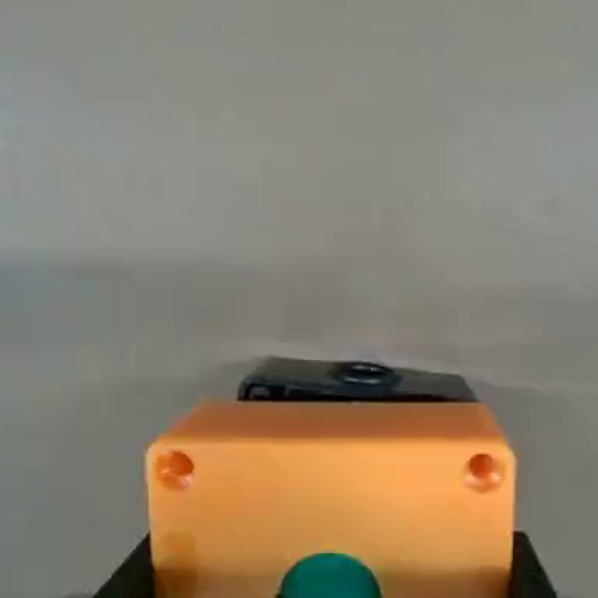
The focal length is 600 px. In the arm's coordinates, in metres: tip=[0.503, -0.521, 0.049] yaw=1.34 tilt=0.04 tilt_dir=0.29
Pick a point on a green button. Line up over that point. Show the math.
Green button: at (328, 595)
Going straight down, the gripper lands at: (341, 545)
Offset right in the picture ~ -0.001 m
Offset up in the picture ~ 0.006 m (measured in the arm's xy plane; from this camera angle, the point appears below the landing spot)
Picture right, in the arm's axes = (cos(yaw), sin(yaw)) = (cos(1.34), sin(1.34)) = (0.229, 0.973)
Picture up, in the arm's axes = (-sin(yaw), cos(yaw)) = (-0.973, 0.229)
Move = offset right * picture right + offset up * picture up = -0.001 * (0.229, 0.973) + 0.006 * (-0.973, 0.229) = (-0.006, 0.000) m
New position = tip + move = (0.503, -0.521) + (-0.006, 0.000) = (0.497, -0.521) m
Distance to move = sqrt((-0.006)**2 + 0.000**2) = 0.006 m
Lined up to begin with (within 0.02 m)? 0.006 < 0.02, so yes
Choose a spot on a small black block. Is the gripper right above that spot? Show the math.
Small black block: at (357, 380)
Going straight down, the gripper lands at: (341, 545)
Offset right in the picture ~ 0.004 m
Offset up in the picture ~ 0.037 m
Picture right, in the arm's axes = (cos(yaw), sin(yaw)) = (cos(1.34), sin(1.34)) = (0.229, 0.973)
Picture up, in the arm's axes = (-sin(yaw), cos(yaw)) = (-0.973, 0.229)
Move = offset right * picture right + offset up * picture up = 0.004 * (0.229, 0.973) + 0.037 * (-0.973, 0.229) = (-0.035, 0.012) m
New position = tip + move = (0.503, -0.521) + (-0.035, 0.012) = (0.468, -0.509) m
Distance to move = sqrt((-0.035)**2 + 0.012**2) = 0.037 m
Lined up (within 0.02 m)? 0.037 >= 0.02, so no
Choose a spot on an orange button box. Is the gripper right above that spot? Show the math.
Orange button box: at (328, 490)
Going straight down, the gripper lands at: (341, 545)
Offset right in the picture ~ -0.001 m
Offset up in the picture ~ 0.027 m
Picture right, in the arm's axes = (cos(yaw), sin(yaw)) = (cos(1.34), sin(1.34)) = (0.229, 0.973)
Picture up, in the arm's axes = (-sin(yaw), cos(yaw)) = (-0.973, 0.229)
Move = offset right * picture right + offset up * picture up = -0.001 * (0.229, 0.973) + 0.027 * (-0.973, 0.229) = (-0.026, 0.005) m
New position = tip + move = (0.503, -0.521) + (-0.026, 0.005) = (0.477, -0.516) m
Distance to move = sqrt((-0.026)**2 + 0.005**2) = 0.026 m
Lined up (within 0.02 m)? 0.026 >= 0.02, so no
